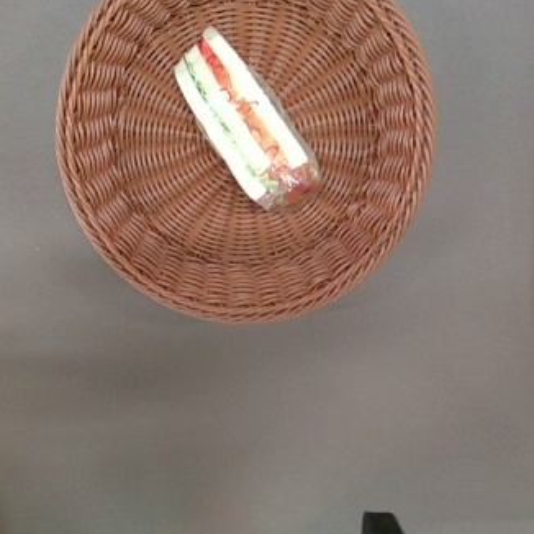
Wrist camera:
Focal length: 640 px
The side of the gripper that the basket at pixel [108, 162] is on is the left.
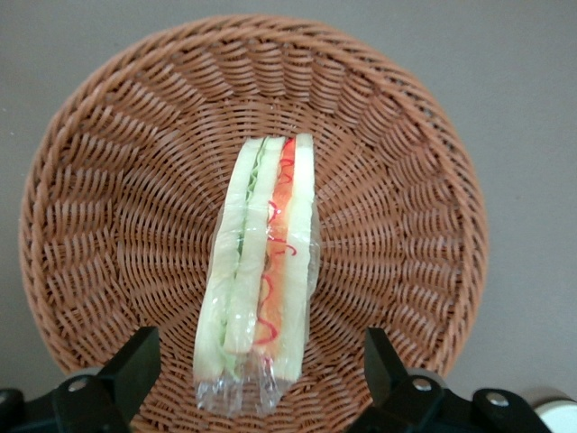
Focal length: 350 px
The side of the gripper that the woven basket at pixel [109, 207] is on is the left.
